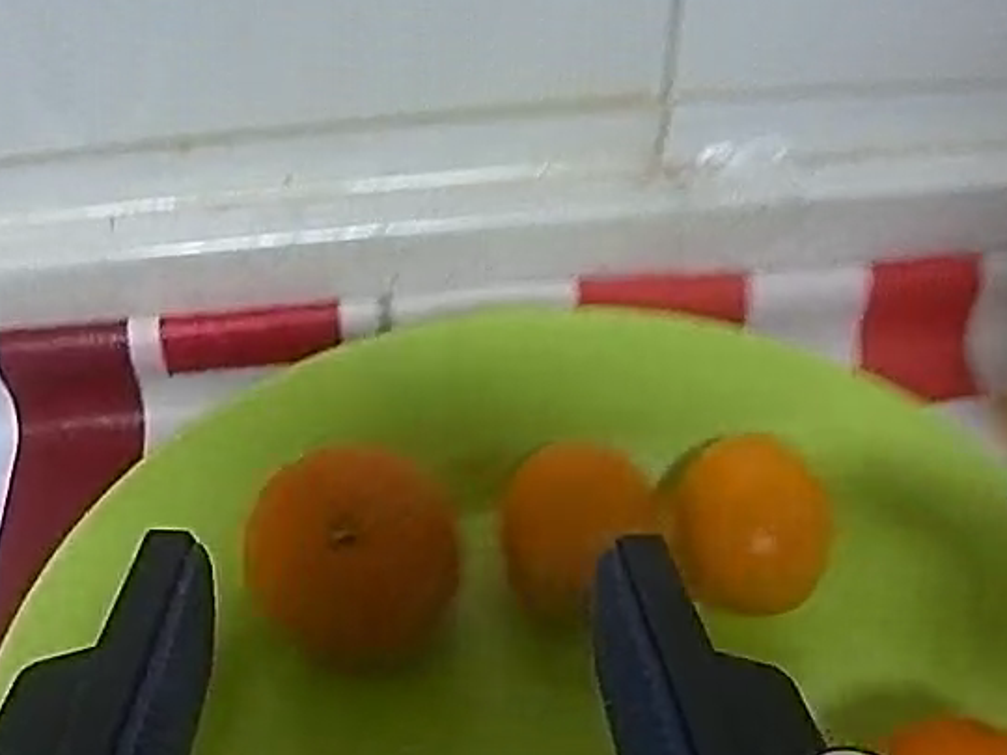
Operator: Cropping away the half of the image without the smaller orange at <743, 500>, which half would be kept, left or right?
Robot: Right
Operator: Keeping the smaller orange at <743, 500> visible while masking the large orange at <347, 550>, from which side of the image should a card slide in: left or right?
Robot: Left
